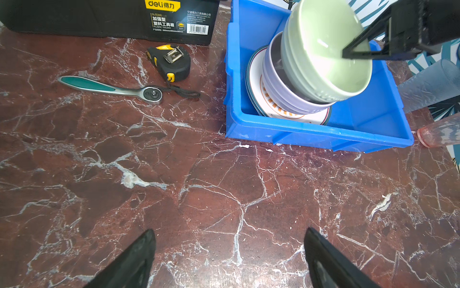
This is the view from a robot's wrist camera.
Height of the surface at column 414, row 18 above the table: 21 cm
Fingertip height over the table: 18 cm
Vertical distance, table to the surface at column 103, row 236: 0 cm
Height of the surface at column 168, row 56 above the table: 3 cm
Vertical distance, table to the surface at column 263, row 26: 7 cm
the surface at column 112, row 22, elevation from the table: 4 cm
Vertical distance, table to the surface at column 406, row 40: 20 cm
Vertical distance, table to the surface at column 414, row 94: 9 cm
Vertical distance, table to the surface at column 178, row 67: 3 cm
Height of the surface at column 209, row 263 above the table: 0 cm
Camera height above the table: 28 cm
